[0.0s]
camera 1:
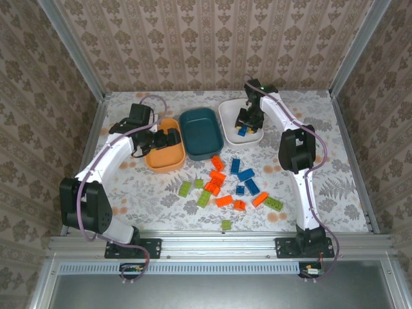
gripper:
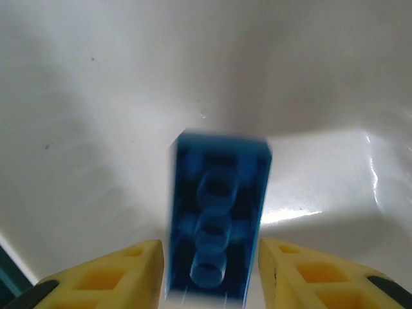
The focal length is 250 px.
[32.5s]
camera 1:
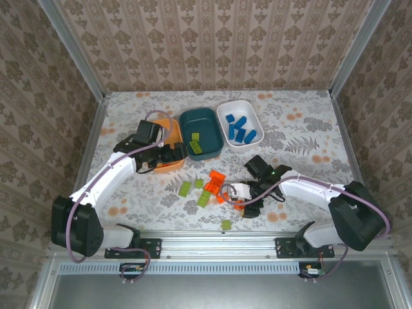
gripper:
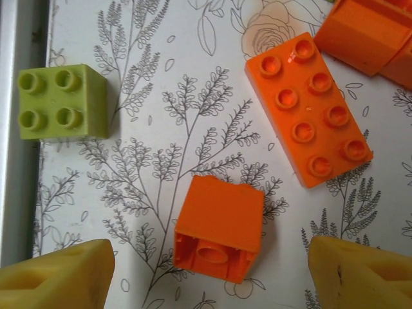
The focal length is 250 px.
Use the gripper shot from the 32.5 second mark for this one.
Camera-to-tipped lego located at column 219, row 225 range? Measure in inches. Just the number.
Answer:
3.8
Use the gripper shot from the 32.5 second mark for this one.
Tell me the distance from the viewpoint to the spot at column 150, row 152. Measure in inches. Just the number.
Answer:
4.9
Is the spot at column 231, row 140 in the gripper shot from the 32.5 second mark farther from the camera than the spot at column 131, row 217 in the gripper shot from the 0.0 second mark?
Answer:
no
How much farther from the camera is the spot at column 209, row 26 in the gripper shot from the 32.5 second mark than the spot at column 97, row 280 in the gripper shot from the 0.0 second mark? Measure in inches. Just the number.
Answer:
2.1
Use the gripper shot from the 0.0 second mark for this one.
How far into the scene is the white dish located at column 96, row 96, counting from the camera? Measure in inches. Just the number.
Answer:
5.4
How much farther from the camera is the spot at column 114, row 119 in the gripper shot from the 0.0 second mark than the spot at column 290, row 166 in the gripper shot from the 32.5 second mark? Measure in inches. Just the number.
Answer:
0.8
